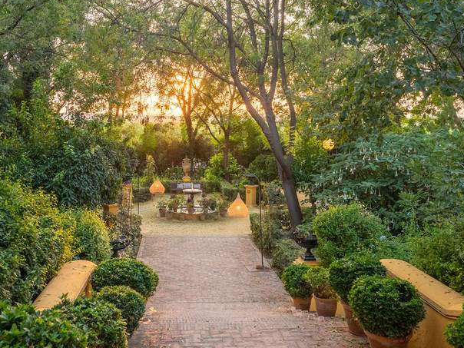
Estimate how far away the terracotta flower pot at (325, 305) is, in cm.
710.9
